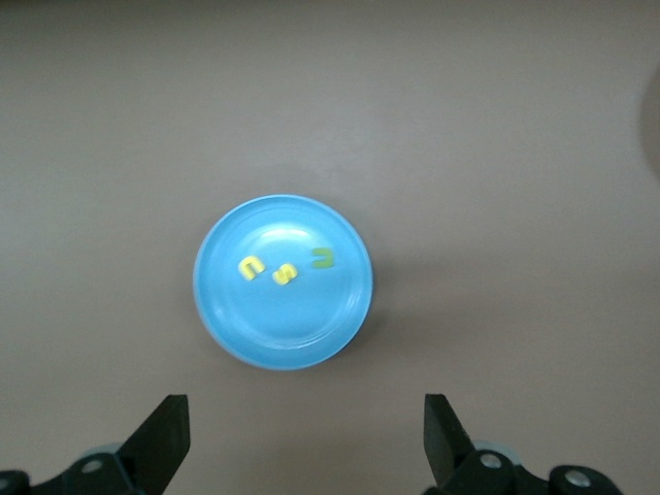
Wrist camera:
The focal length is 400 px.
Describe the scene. A round blue plate sits on a plain greyish-beige surface, holding two yellow letter-shaped pieces and one green one. Two black gripper fingers reach in from the bottom corners, and the rest of the surface is mostly bare, with some soft shadows.
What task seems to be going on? The gripper seems to be picking up or placing small letter-shaped pieces on a plate.
Tell me the distance between the camera and the blue plate near (289, 324). Approx. 0.465 m.
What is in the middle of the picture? A round blue plate with small letters.
How far apart, point to point, are the spot at pixel (509, 281) and the blue plate near (289, 324)? Approx. 0.262 m.
Tell me how far into the scene the spot at pixel (509, 281) sits, measured from the camera. Approx. 0.465 m.
